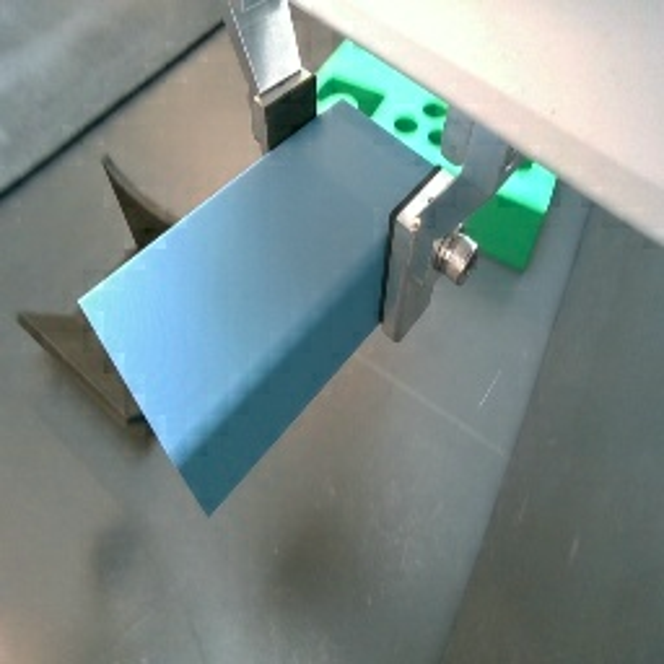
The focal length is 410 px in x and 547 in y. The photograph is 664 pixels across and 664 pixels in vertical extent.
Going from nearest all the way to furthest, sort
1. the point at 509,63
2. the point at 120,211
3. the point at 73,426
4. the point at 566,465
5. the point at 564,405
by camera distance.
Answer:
the point at 509,63, the point at 566,465, the point at 564,405, the point at 73,426, the point at 120,211

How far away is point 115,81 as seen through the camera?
0.473 metres

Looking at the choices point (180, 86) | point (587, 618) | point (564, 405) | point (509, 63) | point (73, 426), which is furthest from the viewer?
point (180, 86)

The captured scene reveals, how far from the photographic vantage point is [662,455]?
0.624ft

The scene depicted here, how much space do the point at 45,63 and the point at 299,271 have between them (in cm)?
48.7

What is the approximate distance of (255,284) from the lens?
10.9cm

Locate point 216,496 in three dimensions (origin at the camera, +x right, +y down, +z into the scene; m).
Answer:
(-0.028, 0.032, 0.104)

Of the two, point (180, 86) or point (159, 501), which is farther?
point (180, 86)

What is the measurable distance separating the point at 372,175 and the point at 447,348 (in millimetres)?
200

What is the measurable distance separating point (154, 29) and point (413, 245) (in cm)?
53.9

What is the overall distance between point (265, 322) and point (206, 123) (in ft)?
1.360

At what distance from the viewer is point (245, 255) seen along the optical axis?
4.45 inches

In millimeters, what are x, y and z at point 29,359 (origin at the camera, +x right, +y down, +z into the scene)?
(-233, 16, 317)

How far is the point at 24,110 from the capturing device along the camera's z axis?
1.381ft

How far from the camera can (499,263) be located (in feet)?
1.120

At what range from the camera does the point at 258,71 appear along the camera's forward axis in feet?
0.413

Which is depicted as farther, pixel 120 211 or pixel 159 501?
pixel 120 211

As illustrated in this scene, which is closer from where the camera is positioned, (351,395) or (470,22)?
(470,22)

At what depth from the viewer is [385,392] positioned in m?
0.290

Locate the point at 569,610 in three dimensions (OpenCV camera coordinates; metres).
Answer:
(0.109, 0.093, 0.178)

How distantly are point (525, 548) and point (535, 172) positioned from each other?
216mm

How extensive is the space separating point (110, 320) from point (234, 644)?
17.6 centimetres

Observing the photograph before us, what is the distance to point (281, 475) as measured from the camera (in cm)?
26.5
